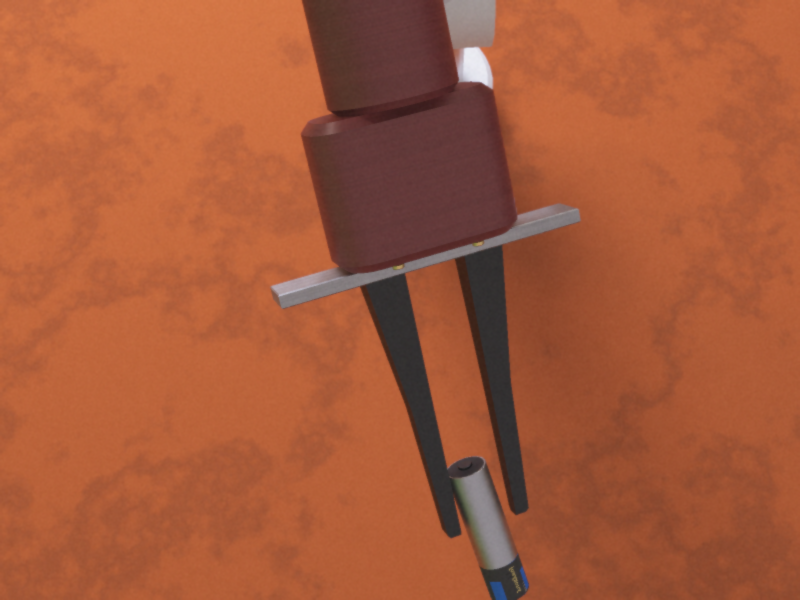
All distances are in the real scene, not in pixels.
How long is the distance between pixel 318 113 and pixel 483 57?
0.138 metres

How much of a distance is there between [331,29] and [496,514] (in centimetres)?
21.4

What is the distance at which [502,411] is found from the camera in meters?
0.468

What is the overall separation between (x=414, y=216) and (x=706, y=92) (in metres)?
0.534

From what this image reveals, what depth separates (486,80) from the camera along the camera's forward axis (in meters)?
0.846

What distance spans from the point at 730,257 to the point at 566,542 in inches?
9.87

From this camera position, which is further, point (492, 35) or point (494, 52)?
point (494, 52)

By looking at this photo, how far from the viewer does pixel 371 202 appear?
1.365 ft

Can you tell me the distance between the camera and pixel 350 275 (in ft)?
1.415

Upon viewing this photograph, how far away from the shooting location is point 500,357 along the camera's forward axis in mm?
462

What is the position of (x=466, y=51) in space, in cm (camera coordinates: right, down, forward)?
(5.2, -19.3, 85.7)

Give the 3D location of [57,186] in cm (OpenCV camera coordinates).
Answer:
(-26.6, -8.8, 85.4)

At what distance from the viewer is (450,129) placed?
0.419 m

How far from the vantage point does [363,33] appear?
15.71 inches

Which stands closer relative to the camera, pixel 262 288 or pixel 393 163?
pixel 393 163

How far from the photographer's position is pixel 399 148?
41.5cm
